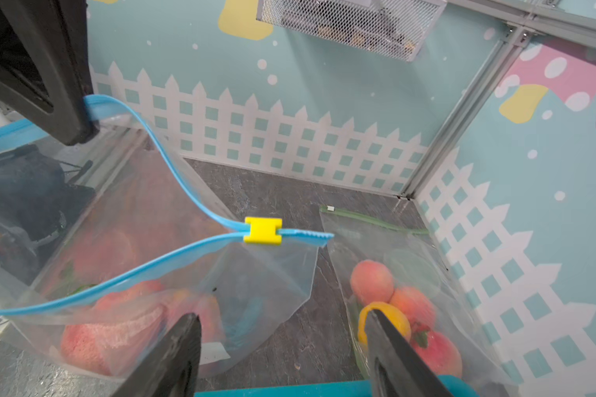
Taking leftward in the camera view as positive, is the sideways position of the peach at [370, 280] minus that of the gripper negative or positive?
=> negative
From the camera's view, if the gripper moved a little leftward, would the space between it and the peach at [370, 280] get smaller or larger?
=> larger
